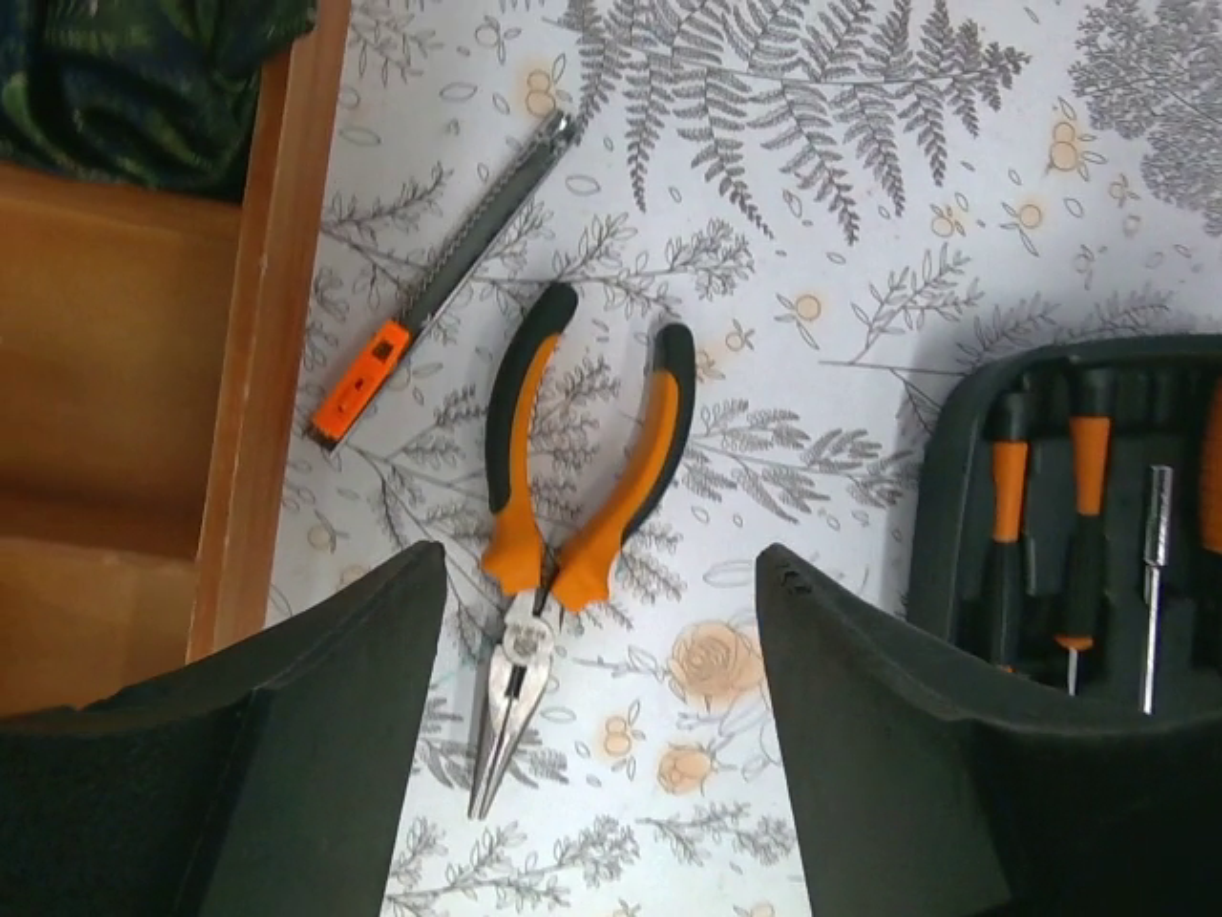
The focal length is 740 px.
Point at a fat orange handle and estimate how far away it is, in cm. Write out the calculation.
Position in the image: (516, 553)
Edges: (502, 592), (539, 298)
Span in the image = √((539 − 502)² + (592 − 298)²) = 296 px
Actual span ≈ 8.7 cm
Distance from the camera = focal length × actual span / span in the image = 740 × 8.7 / 296 = 21.7 cm
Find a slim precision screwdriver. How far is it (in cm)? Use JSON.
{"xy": [1159, 476], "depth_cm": 24.5}
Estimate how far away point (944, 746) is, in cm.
6.8
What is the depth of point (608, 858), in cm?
25.3
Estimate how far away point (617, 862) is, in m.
0.253
